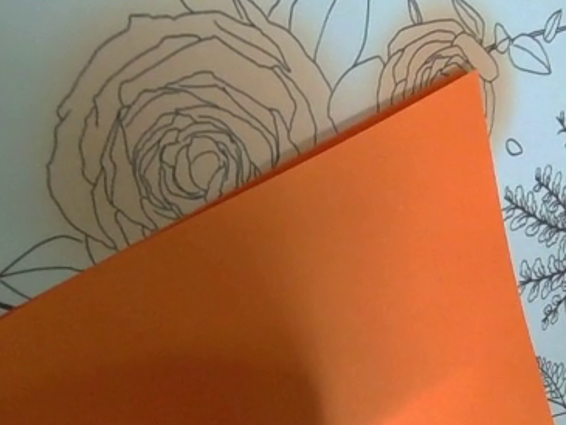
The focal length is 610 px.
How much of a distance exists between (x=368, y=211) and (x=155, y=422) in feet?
0.143

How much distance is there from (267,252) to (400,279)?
0.084 ft

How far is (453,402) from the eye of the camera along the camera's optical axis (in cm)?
11.0

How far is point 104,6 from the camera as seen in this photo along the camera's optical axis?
72mm

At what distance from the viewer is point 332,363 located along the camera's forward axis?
9.3cm

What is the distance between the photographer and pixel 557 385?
12.8 centimetres

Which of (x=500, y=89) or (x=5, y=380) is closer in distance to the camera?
(x=5, y=380)

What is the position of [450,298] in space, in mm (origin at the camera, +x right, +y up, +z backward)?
(30, -15, -105)

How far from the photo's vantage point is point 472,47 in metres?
0.101

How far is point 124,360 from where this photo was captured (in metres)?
0.077

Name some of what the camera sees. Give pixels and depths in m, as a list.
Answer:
- sheet (275,314): 0.087 m

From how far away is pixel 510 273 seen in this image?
0.373ft

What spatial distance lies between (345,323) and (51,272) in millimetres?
44

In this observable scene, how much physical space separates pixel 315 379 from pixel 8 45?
61 mm

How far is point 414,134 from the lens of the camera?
0.096 metres

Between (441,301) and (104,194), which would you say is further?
(441,301)

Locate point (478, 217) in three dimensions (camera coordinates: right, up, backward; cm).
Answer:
(3.5, -0.1, -10.6)
